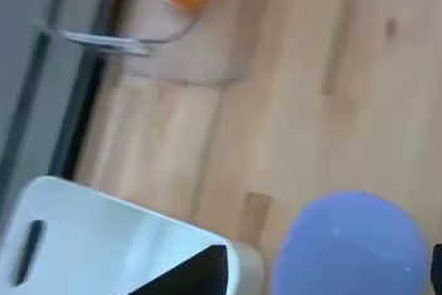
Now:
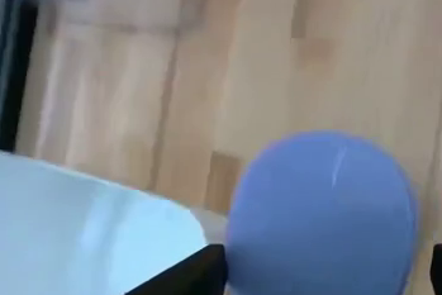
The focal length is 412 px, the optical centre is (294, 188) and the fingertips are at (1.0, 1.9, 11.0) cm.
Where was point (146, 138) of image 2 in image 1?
[189, 175]
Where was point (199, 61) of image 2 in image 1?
[239, 109]
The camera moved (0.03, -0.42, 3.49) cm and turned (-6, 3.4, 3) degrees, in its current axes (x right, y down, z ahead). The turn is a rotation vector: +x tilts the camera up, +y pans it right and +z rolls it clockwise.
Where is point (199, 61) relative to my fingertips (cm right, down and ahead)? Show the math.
Same point in image 1: (239, 109)
Lens distortion: small
Corrected for the turn = (239, 109) rotated by (6, -3.4, -3) degrees = (207, 66)
Parallax in x = 207 − 199 = 8 px, too small to triangulate
Depth by eye ≈ 32.0 cm
Right of the camera = (x − centre x) × depth ÷ focal length = (199 − 294) × 32.0 ÷ 412 = -7.4 cm
Down from the camera = (y − centre y) × depth ÷ focal length = (61 − 188) × 32.0 ÷ 412 = -9.9 cm
From the fingertips = (right, down, depth) − fingertips = (-7.4, -9.9, 32.0) − (1.0, 1.9, 11.0) = (-8.4, -11.8, 21.0) cm
Between the fingers? no
